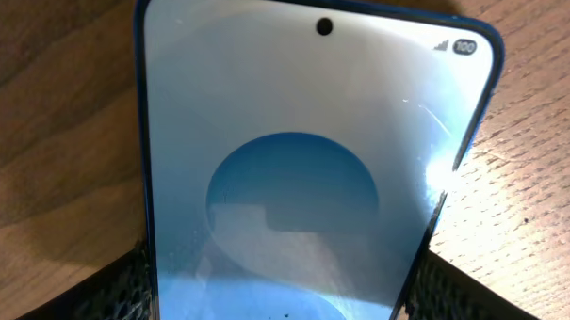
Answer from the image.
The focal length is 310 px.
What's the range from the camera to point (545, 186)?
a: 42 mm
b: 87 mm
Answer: b
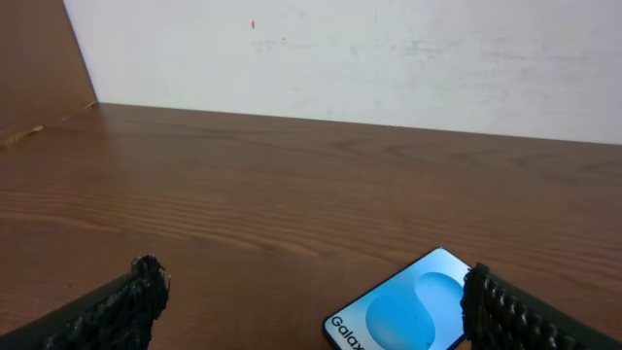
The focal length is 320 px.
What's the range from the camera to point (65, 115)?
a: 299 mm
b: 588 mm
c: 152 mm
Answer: b
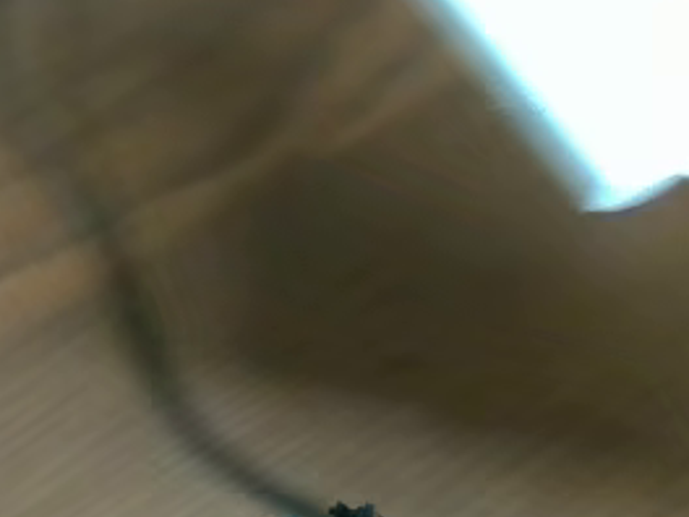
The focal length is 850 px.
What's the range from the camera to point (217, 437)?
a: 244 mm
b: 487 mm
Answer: a
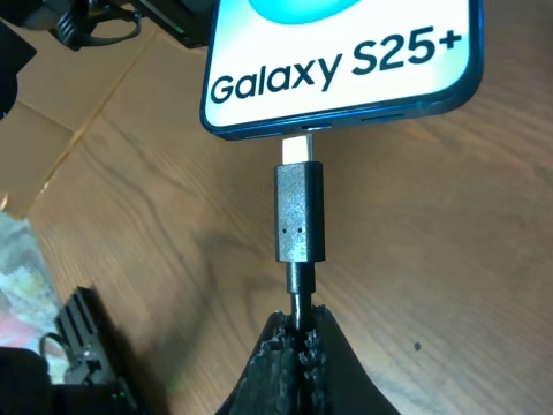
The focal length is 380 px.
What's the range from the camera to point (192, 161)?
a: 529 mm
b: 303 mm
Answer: a
